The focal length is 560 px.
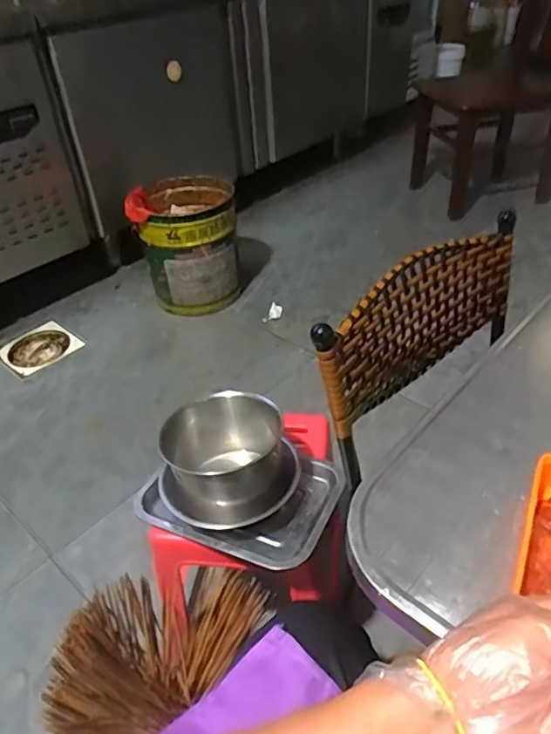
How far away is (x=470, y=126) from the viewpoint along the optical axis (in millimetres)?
1831

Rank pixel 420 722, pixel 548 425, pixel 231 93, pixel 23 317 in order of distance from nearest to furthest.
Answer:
1. pixel 420 722
2. pixel 548 425
3. pixel 23 317
4. pixel 231 93

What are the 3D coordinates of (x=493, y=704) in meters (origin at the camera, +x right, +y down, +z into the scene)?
(0.094, 0.146, 0.244)

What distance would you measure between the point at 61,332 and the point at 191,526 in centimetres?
112.4

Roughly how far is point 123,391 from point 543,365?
1.060 m

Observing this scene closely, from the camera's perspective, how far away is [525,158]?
2262 millimetres

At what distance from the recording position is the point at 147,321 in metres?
1.673

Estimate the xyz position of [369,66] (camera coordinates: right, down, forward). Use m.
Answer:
(0.392, -1.255, 2.359)

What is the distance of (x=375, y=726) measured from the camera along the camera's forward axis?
258 millimetres

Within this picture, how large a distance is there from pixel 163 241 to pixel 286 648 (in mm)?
1234

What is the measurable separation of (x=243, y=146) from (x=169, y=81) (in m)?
0.418

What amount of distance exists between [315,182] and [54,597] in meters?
1.979

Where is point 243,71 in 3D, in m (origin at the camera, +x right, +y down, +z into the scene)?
(-0.108, -1.004, 1.921)

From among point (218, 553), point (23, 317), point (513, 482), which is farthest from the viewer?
point (23, 317)

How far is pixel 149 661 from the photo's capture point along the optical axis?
69.7 cm

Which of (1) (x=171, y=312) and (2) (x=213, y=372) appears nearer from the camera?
(2) (x=213, y=372)

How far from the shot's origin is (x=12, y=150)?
1416 millimetres

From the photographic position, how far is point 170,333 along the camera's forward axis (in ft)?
5.286

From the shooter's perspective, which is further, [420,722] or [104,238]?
[104,238]

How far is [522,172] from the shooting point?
90.29 inches

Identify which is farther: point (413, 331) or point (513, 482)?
point (413, 331)

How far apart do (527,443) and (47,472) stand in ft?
3.334

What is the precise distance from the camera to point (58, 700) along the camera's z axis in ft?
1.917
